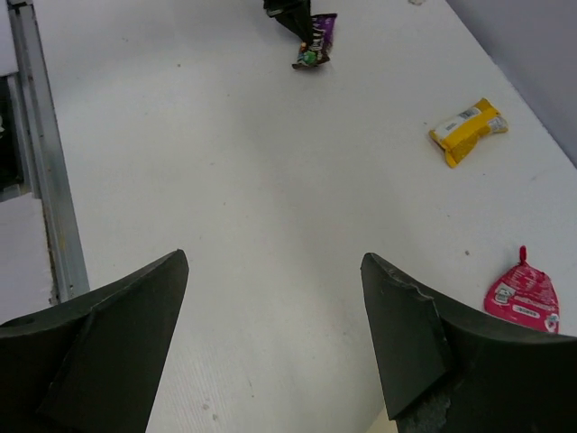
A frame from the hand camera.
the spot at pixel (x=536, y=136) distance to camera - 53.2 centimetres
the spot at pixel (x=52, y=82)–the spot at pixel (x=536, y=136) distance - 77.4 centimetres
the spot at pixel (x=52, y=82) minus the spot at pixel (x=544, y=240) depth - 9.8 centimetres
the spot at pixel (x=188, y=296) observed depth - 45.1 centimetres
